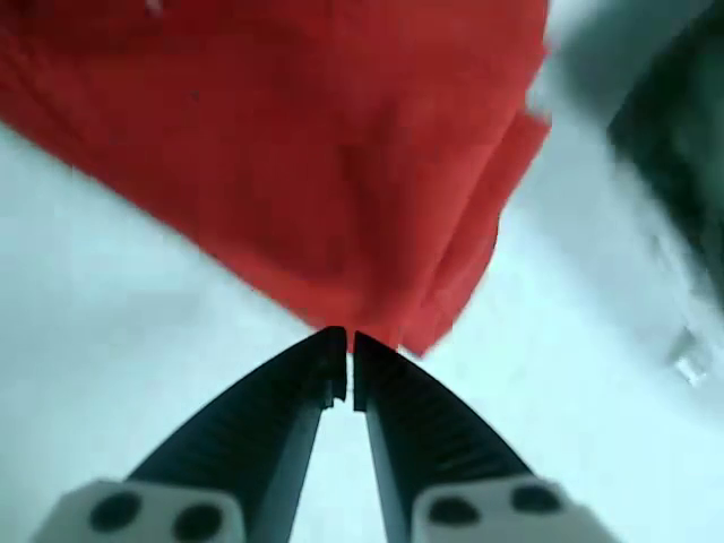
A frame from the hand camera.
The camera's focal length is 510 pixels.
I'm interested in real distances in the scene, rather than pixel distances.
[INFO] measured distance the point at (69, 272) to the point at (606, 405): 20.1 cm.
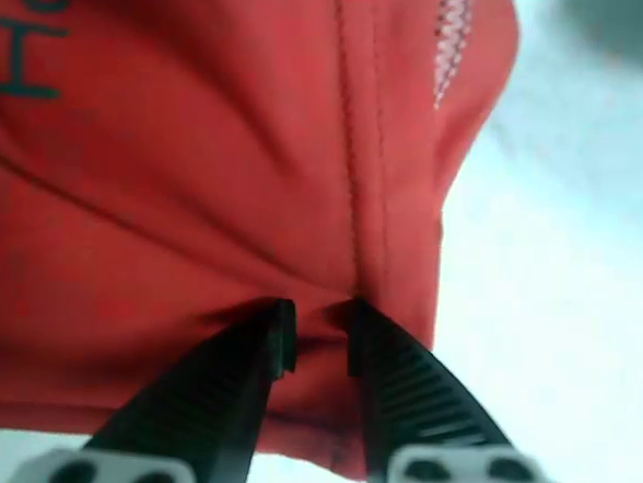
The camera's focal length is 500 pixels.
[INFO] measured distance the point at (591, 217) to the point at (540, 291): 2.4 cm.
